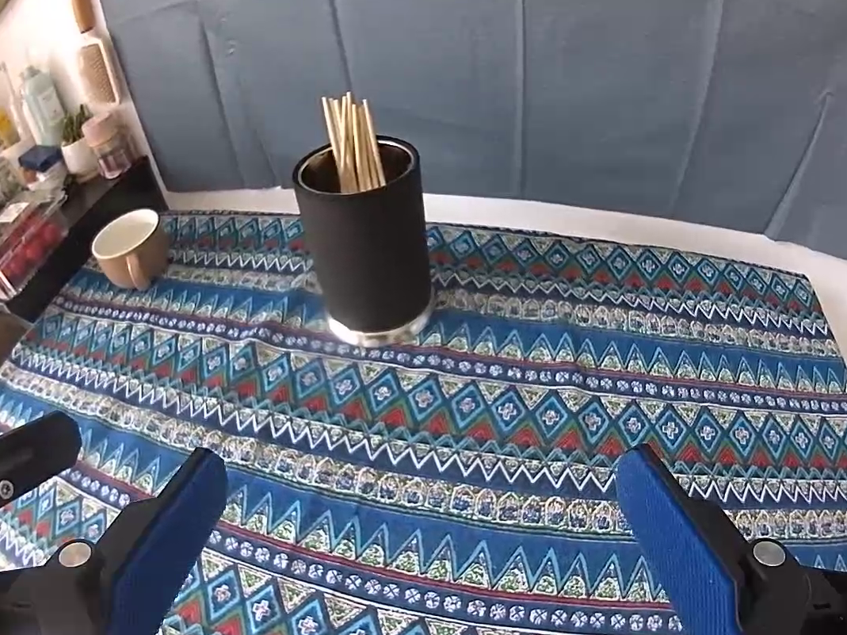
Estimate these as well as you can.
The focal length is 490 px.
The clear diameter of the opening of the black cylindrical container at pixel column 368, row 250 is 9.2 centimeters.
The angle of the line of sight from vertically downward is 44 deg.
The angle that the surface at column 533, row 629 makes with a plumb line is 90 deg.
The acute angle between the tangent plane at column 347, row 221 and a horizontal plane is 90 deg.
